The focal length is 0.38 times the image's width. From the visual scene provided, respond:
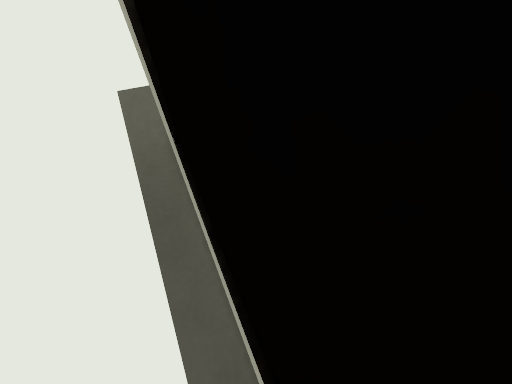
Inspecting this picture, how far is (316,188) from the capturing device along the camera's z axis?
18.1 cm

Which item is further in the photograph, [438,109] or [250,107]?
[250,107]

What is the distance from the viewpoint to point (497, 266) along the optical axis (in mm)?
83

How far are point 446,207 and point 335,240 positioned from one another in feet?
0.317

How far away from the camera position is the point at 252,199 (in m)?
0.383

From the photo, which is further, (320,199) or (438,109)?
(320,199)

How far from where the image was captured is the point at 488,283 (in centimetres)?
8.8

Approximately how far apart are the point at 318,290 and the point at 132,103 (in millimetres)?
3518

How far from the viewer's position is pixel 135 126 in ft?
8.921

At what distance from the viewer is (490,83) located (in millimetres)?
69

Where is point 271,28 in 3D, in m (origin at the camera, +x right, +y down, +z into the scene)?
(0.012, -0.128, 0.164)

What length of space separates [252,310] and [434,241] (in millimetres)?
1232

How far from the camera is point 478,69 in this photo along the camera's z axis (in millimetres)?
70

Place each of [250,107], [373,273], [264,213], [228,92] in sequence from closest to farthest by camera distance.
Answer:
[373,273], [250,107], [228,92], [264,213]

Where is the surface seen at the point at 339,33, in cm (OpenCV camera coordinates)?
(4.5, -8.5, 11.2)

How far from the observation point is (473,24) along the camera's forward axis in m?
0.068

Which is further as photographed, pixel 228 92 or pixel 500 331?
pixel 228 92

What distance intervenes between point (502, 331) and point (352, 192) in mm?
89

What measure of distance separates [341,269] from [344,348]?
12.2 centimetres

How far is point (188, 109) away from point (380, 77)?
78.2cm

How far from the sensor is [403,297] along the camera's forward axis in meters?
0.133

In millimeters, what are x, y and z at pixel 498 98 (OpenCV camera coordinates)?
(79, -30, 68)

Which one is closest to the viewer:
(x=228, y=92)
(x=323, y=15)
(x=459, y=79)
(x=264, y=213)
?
(x=459, y=79)
